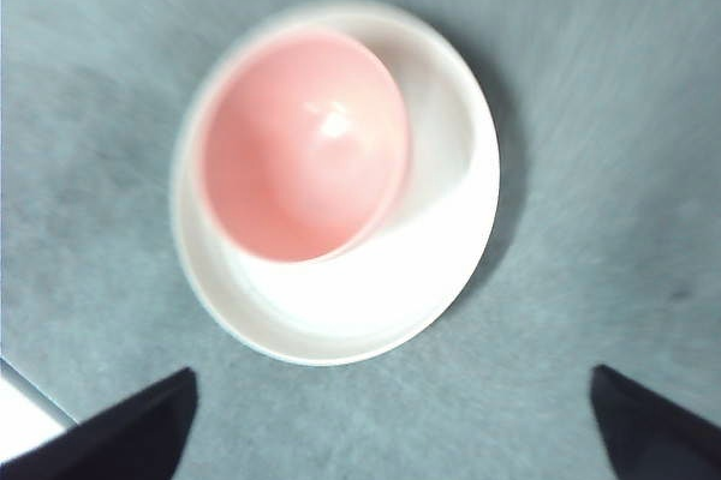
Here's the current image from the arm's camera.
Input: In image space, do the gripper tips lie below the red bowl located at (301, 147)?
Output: Yes
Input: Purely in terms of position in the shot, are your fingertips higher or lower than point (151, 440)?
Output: Higher
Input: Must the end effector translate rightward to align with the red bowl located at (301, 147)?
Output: No
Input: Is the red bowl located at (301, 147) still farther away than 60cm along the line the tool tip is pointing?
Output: No
